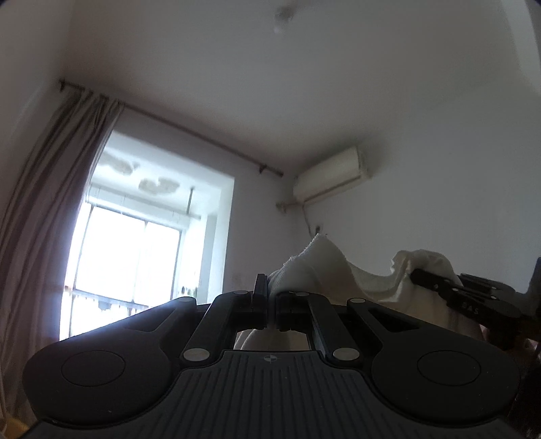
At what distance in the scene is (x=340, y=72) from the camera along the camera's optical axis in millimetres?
1698

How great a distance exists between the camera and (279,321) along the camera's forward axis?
0.10 meters

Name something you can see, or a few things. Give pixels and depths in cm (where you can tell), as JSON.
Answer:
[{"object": "beige-grey curtain", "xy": [50, 216]}, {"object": "cream-white knitted garment", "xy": [314, 266]}, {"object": "bright window", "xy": [135, 256]}, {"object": "white wall-mounted air conditioner", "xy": [329, 177], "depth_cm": 250.5}, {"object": "white ceiling", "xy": [270, 101], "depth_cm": 207.7}]

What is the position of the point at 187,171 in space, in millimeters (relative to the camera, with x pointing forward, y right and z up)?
(2604, -915, 534)

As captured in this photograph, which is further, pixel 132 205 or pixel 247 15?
pixel 132 205

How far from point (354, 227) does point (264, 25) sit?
6.058 ft

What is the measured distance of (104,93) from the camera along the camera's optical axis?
1.93m

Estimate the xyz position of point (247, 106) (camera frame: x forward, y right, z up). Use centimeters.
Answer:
(215.8, -22.3, 105.0)

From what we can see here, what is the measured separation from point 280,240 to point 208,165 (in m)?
1.08

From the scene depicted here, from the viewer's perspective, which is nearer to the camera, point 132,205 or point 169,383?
point 169,383

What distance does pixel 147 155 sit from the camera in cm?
238.6

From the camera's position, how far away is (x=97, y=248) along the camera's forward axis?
2786mm

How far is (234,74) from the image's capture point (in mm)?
1830

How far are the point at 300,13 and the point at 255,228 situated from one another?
195.2cm

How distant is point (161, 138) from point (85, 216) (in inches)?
67.39

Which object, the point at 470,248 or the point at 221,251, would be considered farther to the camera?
the point at 221,251

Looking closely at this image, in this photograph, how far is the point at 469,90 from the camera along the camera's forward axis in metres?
1.45

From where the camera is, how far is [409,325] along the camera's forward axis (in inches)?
2.85
